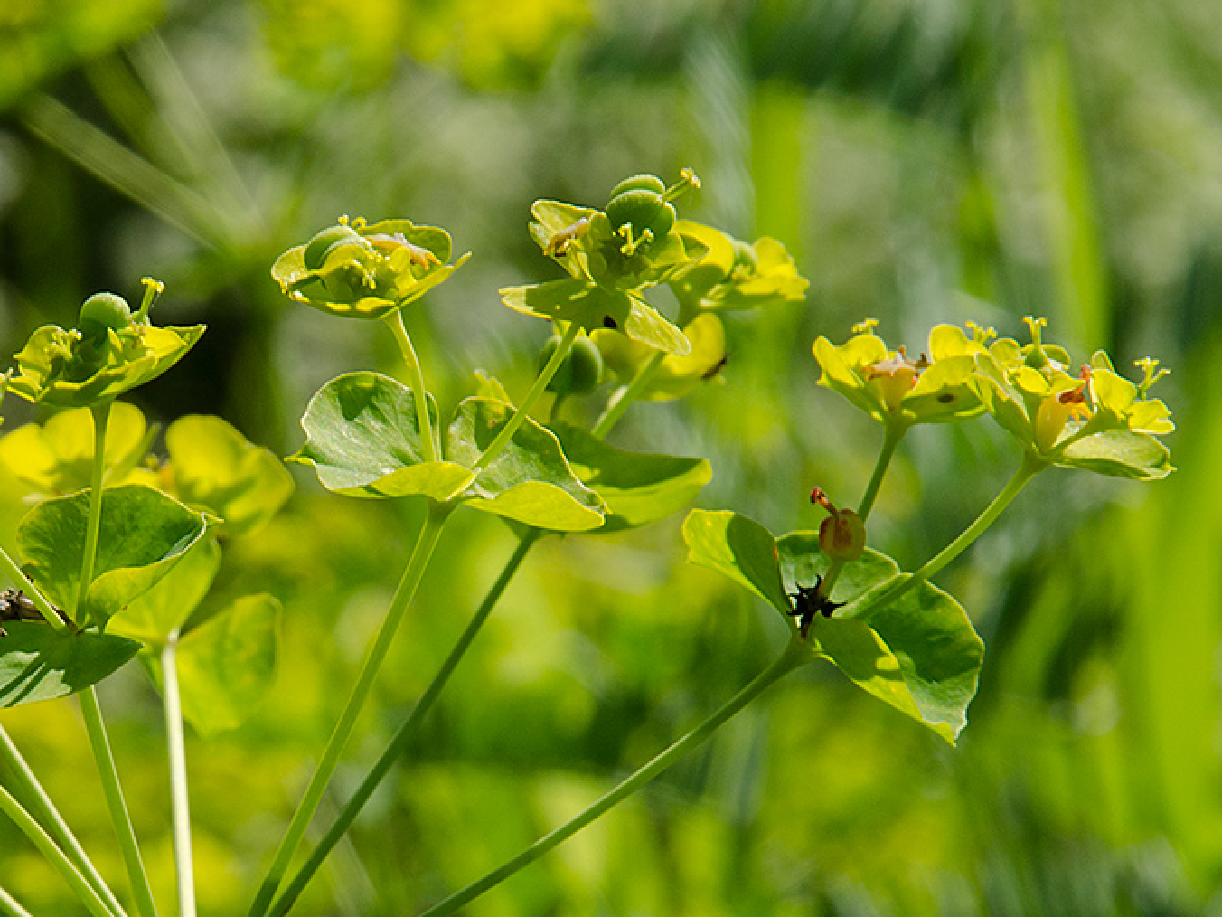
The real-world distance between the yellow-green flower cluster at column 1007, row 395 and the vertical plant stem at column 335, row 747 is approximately 2 inches.
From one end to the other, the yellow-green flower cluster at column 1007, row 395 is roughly 1 inch.
